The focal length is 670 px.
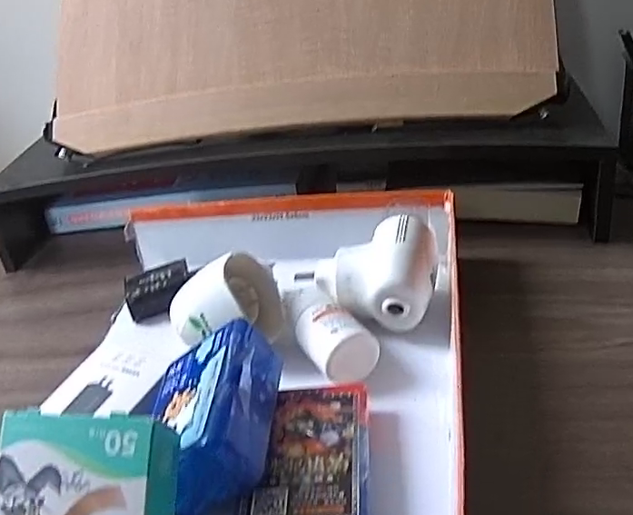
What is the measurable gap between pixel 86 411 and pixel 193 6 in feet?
1.081

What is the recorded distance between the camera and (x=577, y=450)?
11.78 inches

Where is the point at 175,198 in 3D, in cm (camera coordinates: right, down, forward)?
(-11.7, -5.2, 56.0)

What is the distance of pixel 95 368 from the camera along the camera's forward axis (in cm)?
36.2

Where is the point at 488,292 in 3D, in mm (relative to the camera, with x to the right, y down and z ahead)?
(109, 21, 424)

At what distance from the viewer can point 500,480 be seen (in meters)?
0.291

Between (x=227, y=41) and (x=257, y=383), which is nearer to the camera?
(x=257, y=383)

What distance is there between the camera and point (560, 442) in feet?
1.001

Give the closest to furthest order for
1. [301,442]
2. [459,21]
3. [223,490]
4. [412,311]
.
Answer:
[223,490] < [301,442] < [412,311] < [459,21]

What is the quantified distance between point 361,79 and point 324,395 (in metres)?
0.246

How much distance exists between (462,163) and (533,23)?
0.124m

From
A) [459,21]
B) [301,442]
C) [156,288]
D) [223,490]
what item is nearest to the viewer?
[223,490]

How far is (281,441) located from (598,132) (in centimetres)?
31.5

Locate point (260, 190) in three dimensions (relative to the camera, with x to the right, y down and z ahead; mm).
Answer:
(-45, -55, 546)

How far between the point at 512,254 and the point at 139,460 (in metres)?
0.313

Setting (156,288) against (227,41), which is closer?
(156,288)

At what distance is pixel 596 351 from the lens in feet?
1.181

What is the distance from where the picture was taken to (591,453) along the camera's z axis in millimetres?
296

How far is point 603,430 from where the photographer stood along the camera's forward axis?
0.308 meters

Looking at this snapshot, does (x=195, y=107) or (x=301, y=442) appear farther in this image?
(x=195, y=107)

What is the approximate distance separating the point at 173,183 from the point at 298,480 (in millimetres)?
329

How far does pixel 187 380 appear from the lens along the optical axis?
1.036ft

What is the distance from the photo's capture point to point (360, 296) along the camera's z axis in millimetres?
377
